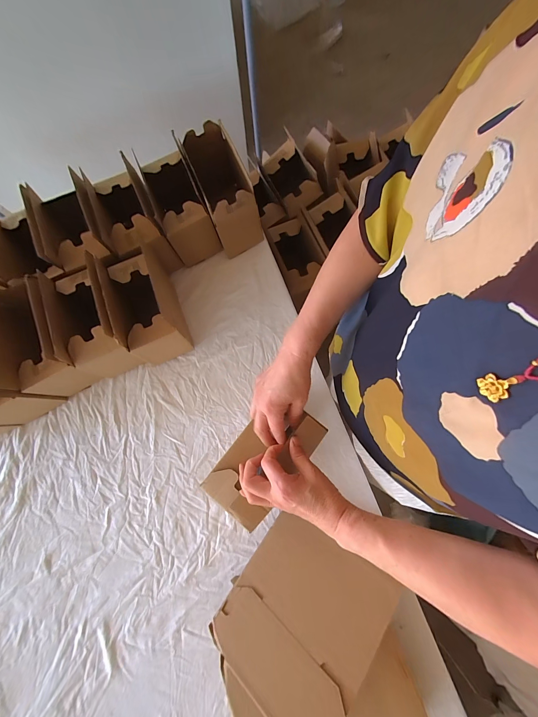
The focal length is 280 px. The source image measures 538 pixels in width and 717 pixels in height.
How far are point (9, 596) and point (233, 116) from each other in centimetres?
124.7

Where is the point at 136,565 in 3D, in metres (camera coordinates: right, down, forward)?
(-0.274, 0.427, 0.575)

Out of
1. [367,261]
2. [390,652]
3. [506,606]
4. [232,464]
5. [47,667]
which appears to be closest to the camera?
[506,606]

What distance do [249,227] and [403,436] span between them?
56.2 centimetres

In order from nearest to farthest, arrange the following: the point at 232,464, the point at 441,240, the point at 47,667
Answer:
1. the point at 441,240
2. the point at 232,464
3. the point at 47,667

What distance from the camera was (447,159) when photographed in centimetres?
21.7

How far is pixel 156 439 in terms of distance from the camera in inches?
25.09

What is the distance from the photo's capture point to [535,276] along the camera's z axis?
0.146 metres

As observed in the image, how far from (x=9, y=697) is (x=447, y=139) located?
3.527ft

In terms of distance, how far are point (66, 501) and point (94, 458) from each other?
10.4 centimetres

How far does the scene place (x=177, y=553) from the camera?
579 millimetres

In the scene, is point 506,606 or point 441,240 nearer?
point 441,240

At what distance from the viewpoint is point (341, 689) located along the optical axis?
431 mm

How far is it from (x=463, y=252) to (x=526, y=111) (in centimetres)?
7.4

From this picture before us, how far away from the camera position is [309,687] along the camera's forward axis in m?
0.435

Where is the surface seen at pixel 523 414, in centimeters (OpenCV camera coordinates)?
(15.3, 3.4, 16.8)

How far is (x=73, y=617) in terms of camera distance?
1.834ft

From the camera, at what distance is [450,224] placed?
0.196m

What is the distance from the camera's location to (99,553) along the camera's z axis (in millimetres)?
583

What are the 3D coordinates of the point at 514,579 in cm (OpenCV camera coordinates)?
(22.8, 20.5, 25.9)

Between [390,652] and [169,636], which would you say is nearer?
[390,652]

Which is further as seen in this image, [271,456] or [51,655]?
[51,655]

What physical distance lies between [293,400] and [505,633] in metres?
0.286
